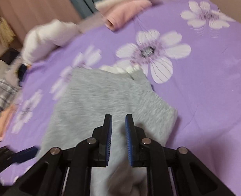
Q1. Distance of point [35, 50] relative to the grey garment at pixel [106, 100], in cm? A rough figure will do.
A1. 64 centimeters

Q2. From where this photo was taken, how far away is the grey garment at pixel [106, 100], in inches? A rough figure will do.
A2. 7 inches

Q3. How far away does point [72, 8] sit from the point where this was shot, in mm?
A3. 990 millimeters

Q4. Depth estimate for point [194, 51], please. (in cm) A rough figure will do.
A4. 22 centimeters

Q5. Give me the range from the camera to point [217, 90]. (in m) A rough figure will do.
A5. 0.15 meters

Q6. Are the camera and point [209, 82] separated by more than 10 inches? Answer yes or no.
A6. No

